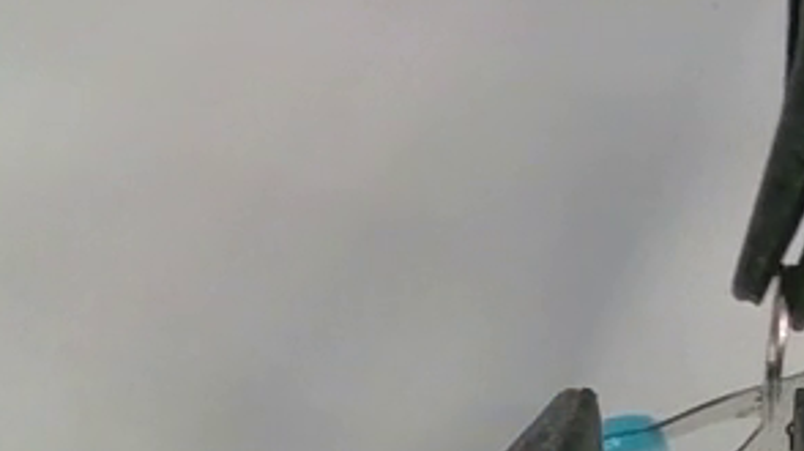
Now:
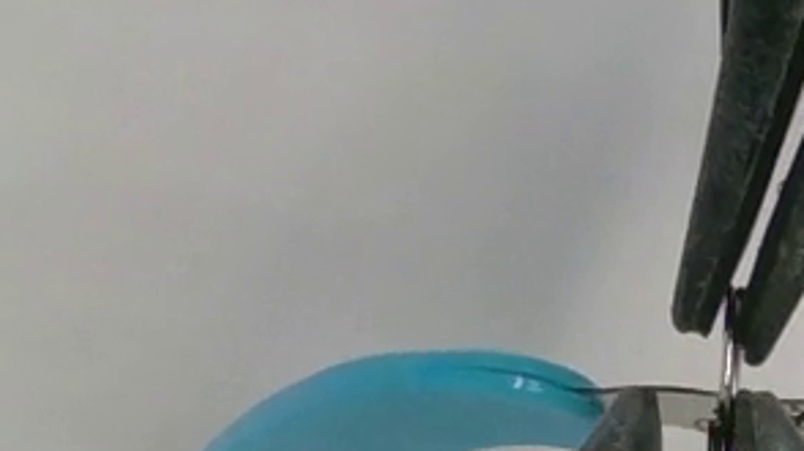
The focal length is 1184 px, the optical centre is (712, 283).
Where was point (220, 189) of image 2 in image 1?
[299, 190]
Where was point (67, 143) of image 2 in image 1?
[158, 139]
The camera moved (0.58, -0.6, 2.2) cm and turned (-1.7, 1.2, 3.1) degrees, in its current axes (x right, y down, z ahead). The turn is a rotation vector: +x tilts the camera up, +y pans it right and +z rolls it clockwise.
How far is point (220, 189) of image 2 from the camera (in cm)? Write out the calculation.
In image 1: (299, 190)
Lens distortion: small
Corrected for the turn = (299, 190) rotated by (1.7, -1.2, -3.1) degrees = (264, 177)
Disparity in x = 264 − 220 = 44 px
Pixels from centre = 264 − 712 = -448 px
Depth = (focal length × move right − pixels from centre × move ahead) ÷ disparity = (1184 × 0.58 − (-448) × 2.2) ÷ 44 = (686.72 − (-985.6)) ÷ 44 = 1672.32 ÷ 44 = 38.0 cm
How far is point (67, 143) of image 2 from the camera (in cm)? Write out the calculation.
In image 1: (158, 139)
Lens distortion: small
Corrected for the turn = (158, 139) rotated by (1.7, -1.2, -3.1) degrees = (117, 133)
Disparity in x = 117 − 67 = 50 px
Pixels from centre = 117 − 712 = -595 px
Depth = (focal length × move right − pixels from centre × move ahead) ÷ disparity = (1184 × 0.58 − (-595) × 2.2) ÷ 50 = (686.72 − (-1309)) ÷ 50 = 1995.72 ÷ 50 = 39.9 cm
